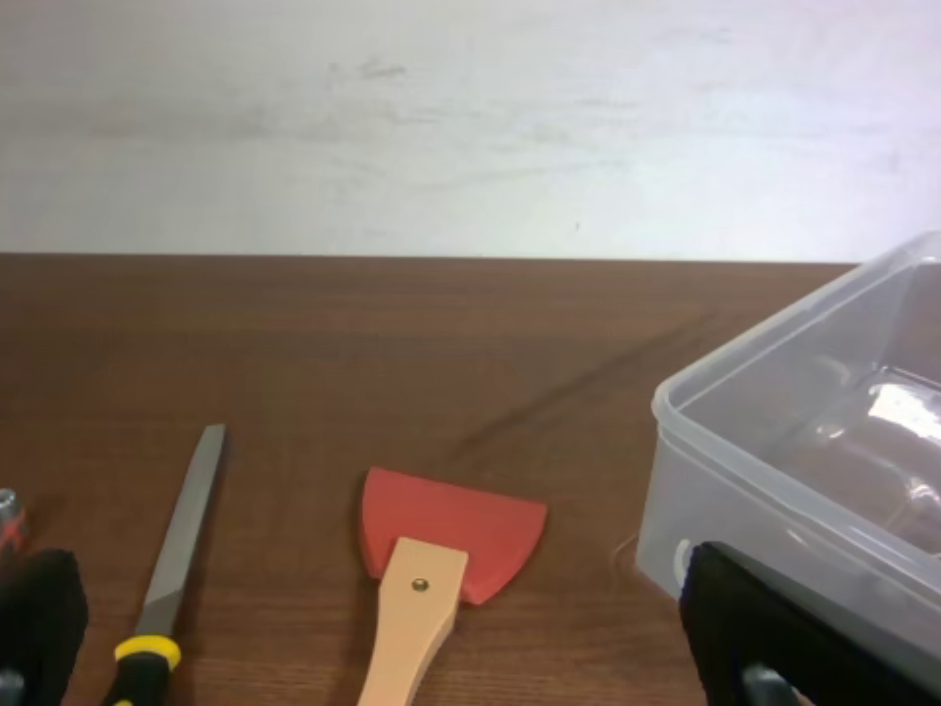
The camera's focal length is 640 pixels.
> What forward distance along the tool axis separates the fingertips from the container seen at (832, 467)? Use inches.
roughly 9.0 inches
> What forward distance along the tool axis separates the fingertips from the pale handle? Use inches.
roughly 5.2 inches
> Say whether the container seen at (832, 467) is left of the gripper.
no
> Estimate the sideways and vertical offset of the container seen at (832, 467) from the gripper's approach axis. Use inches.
10.1 inches right and 5.8 inches down
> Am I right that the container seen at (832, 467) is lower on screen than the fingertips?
no
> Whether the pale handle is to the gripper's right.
yes
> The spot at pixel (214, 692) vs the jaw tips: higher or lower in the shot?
lower
